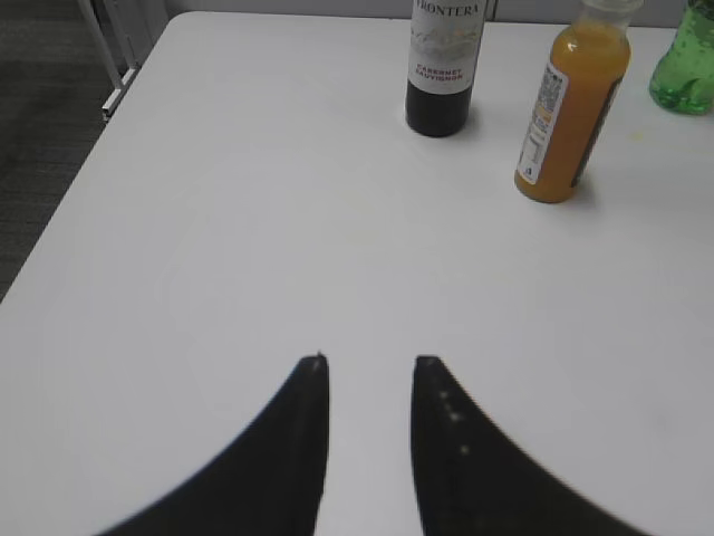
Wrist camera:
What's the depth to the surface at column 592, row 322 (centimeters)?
approx. 39.3 centimetres
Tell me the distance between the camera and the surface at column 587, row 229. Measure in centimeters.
approx. 44.9 centimetres
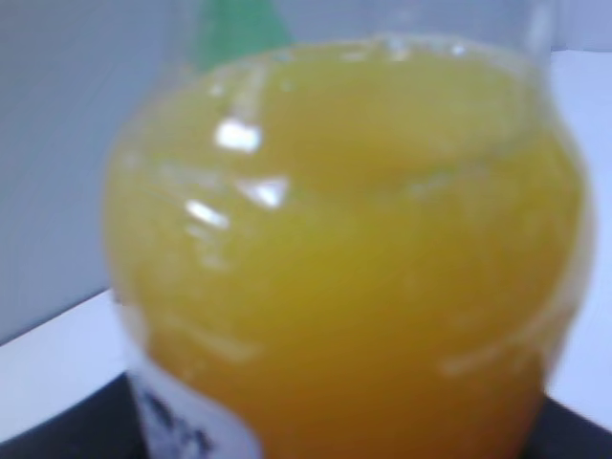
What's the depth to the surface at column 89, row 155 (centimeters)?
approx. 31.8 centimetres
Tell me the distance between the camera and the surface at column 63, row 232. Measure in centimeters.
approx. 34.1 centimetres
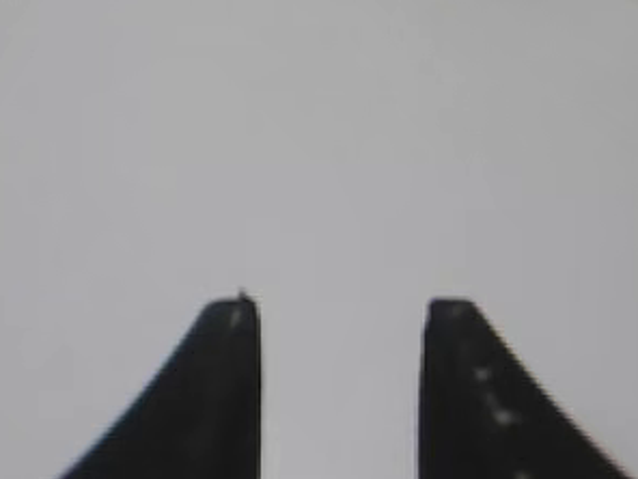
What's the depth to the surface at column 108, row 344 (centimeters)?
approx. 38.2 centimetres
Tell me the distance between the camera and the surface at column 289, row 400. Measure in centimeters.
approx. 36.8 centimetres
